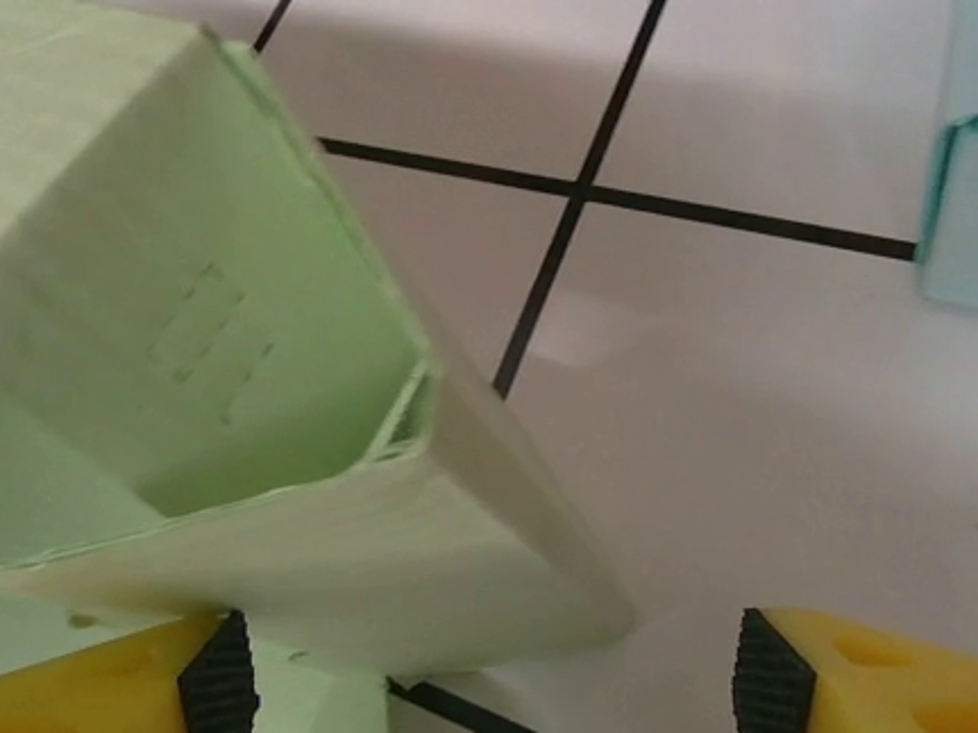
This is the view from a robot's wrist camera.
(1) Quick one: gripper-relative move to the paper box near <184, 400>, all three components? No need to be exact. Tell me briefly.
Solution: 3 centimeters to the left, 3 centimeters up and 0 centimeters forward from the fingertips.
